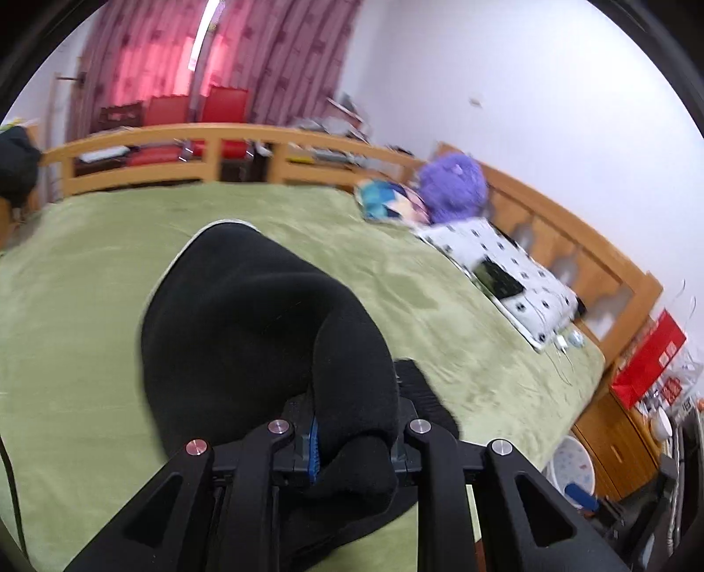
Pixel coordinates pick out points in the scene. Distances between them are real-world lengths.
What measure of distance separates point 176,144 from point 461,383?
6.557 feet

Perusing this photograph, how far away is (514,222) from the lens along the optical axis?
41.00 inches

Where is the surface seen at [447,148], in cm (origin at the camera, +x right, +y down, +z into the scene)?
(54.6, -85.9, 123.2)

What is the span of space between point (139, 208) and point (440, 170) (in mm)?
1269

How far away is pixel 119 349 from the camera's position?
32.2cm

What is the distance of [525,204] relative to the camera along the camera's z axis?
0.969 meters

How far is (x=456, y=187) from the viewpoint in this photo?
3.552ft

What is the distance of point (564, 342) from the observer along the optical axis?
684 millimetres

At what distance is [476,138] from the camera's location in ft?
3.803

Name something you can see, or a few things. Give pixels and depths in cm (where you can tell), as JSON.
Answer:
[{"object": "green bed cover", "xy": [88, 335]}, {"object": "black pants", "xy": [247, 317], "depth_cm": 13.0}]

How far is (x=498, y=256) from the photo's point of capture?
950 mm

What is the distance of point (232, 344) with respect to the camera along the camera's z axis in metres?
0.132

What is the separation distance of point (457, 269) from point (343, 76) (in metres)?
2.231

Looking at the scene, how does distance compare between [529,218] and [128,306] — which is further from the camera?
[529,218]

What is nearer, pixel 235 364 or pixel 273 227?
pixel 235 364

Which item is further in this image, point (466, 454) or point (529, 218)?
point (529, 218)

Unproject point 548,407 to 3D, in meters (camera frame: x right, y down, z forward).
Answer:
(0.468, 0.235, 0.473)

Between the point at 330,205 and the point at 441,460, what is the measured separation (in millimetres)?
1051
